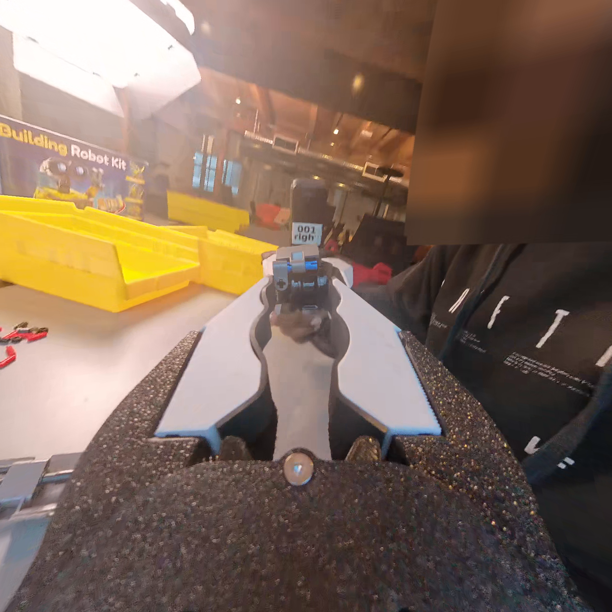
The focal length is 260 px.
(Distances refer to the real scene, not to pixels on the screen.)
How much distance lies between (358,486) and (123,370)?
0.295m

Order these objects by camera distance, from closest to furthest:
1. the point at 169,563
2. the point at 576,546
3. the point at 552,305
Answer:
the point at 169,563 < the point at 576,546 < the point at 552,305

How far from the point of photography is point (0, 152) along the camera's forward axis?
427 mm

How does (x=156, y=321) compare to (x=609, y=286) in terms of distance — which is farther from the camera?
(x=156, y=321)

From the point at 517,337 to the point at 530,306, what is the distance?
2.8 centimetres

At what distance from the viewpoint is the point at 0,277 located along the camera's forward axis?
1.213 feet

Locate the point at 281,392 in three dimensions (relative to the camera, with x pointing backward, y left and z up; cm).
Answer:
(-29.6, 2.9, -10.0)

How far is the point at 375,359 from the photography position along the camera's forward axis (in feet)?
0.272

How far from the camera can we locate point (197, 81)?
1.702 feet

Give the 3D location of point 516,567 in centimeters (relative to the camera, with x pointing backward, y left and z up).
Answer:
(-4.0, -3.3, -4.1)

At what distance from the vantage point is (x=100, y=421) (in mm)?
206

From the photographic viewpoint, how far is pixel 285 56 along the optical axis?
3298mm

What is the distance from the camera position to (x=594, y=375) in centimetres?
16.3

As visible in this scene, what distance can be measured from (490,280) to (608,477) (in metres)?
0.163

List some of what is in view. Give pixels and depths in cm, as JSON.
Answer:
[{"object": "printed kit box", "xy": [72, 172], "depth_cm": 51.5}, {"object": "grey brick assembly", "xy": [297, 276], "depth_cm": 13.3}, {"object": "table", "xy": [99, 381], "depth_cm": 24.5}]

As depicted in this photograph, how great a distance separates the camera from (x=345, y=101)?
11.883 feet
